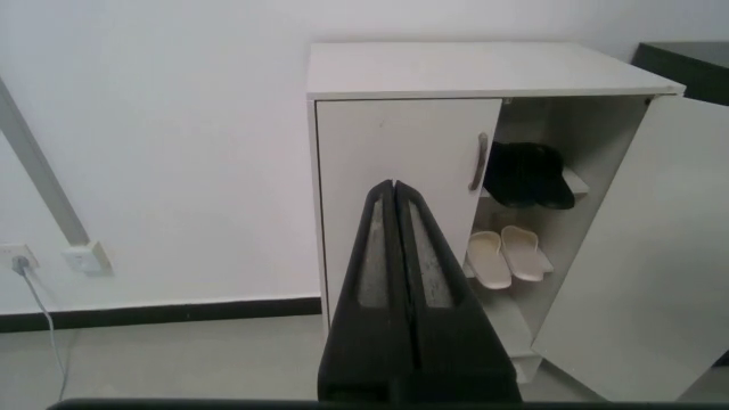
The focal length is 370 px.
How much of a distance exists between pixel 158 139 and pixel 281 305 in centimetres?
48.1

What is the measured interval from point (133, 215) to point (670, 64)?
3.263 feet

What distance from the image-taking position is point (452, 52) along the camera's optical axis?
1.786 feet

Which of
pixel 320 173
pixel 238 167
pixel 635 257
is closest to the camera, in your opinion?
pixel 320 173

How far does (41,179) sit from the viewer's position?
2.214 ft

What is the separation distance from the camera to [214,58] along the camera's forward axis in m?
0.598

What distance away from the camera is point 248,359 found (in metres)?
0.879

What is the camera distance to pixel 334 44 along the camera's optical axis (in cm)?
58.0

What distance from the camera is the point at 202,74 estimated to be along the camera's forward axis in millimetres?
610

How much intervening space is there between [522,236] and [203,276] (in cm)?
70.3

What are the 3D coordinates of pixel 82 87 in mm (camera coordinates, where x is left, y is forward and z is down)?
(454, 603, -201)

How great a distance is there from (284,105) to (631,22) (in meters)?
0.605

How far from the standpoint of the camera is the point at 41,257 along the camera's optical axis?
0.798 meters

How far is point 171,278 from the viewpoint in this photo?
2.825 ft

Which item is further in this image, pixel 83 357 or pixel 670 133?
pixel 83 357

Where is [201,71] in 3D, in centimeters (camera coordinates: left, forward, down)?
(26.4, 60.6, -22.7)

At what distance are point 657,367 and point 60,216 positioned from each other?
109.8 cm

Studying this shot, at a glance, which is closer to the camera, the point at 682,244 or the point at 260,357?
the point at 682,244

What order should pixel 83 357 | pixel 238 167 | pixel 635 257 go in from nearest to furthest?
pixel 635 257 → pixel 238 167 → pixel 83 357

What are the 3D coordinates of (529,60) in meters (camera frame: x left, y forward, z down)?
(-0.228, 0.517, -0.208)

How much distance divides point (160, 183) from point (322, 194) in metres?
0.425

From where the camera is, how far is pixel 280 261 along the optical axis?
2.834 feet

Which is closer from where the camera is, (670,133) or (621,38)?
(670,133)
